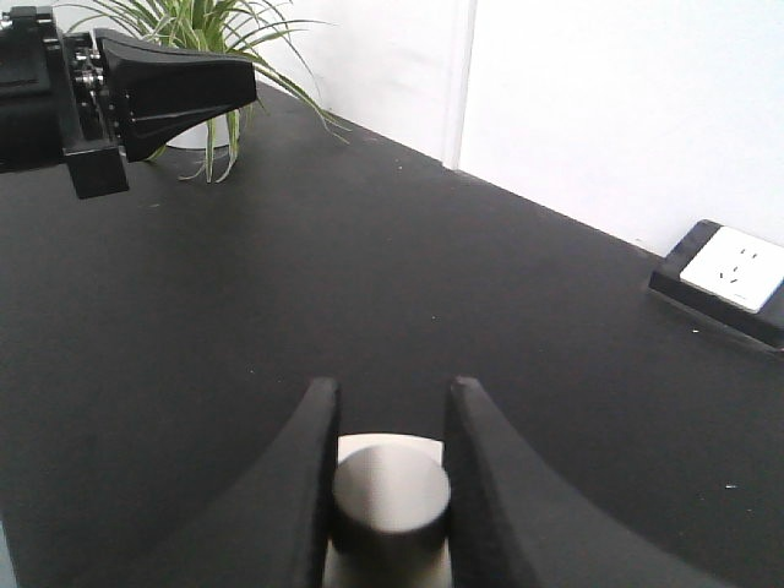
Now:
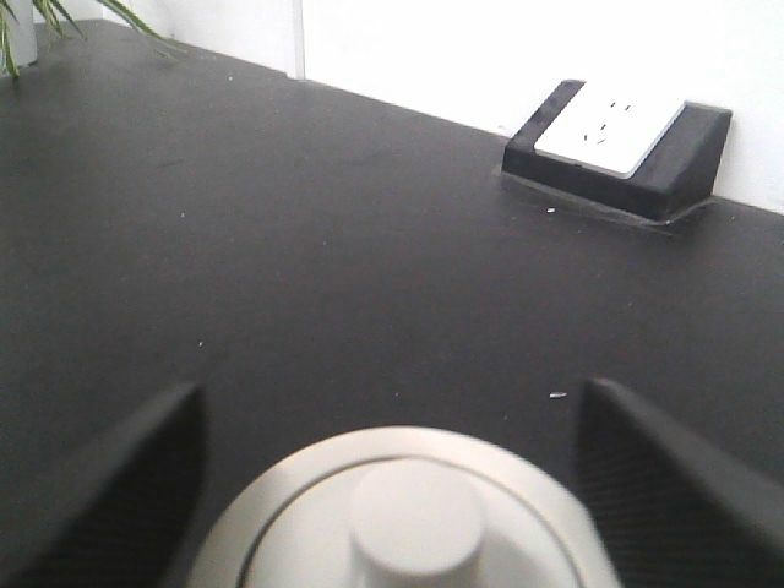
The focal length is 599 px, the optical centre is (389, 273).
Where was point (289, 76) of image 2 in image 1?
[445, 166]
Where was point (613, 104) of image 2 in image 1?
[743, 251]
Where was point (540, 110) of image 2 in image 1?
[682, 244]
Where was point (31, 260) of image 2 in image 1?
[356, 351]
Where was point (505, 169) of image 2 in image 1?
[651, 286]
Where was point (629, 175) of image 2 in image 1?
[756, 311]
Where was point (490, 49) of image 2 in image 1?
[636, 183]
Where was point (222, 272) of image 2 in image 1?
[484, 370]
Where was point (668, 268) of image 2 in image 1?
out of view
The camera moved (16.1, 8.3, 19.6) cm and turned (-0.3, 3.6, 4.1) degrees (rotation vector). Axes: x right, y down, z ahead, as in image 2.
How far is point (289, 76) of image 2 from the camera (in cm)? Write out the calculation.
Same point in image 1: (445, 166)
Lens distortion: small
Without the rotation = (445, 166) rotated by (0.3, -3.6, -4.1) degrees = (399, 161)
Shift in x = 399 - 289 = 110 px
Pixels from centre = 399 - 389 = 10 px
Depth = (focal length * move right - pixels from centre * move ahead) / shift = (599 * 16.1 - 10 * 19.6) / 110 = (9643.9 - 196) / 110 = 9447.9 / 110 = 85.9 cm
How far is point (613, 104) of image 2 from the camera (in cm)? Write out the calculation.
Same point in image 1: (743, 251)
Lens distortion: small
Without the rotation = (743, 251) rotated by (0.3, -3.6, -4.1) degrees = (692, 226)
Shift in y = 226 - 104 = 122 px
Pixels from centre = 226 - 273 = -47 px
Depth = (focal length * move down - pixels from centre * move ahead) / shift = (599 * 8.3 - (-47) * 19.6) / 122 = (4971.7 - (-921.2)) / 122 = 5892.9 / 122 = 48.3 cm
